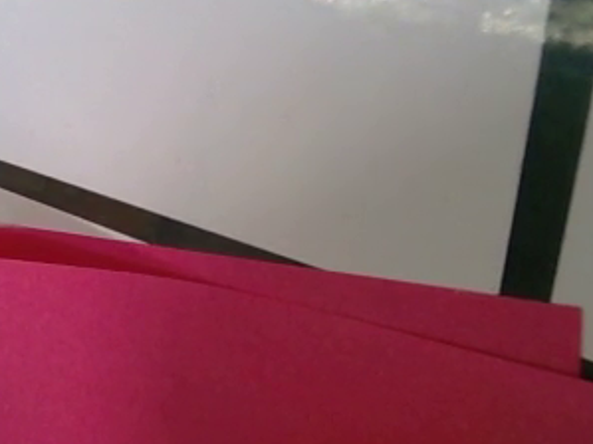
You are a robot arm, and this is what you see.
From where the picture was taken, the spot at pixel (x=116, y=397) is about 92 mm away.
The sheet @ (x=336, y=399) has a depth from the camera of 75 mm.
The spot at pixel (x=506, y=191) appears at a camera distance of 62 mm.
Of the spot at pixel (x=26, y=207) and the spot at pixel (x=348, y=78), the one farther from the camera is the spot at pixel (x=26, y=207).
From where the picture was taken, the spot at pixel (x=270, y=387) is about 79 mm away.
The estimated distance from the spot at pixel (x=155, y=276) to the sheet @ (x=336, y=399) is 24 mm.
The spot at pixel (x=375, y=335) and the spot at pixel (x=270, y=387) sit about 14 mm from each other.
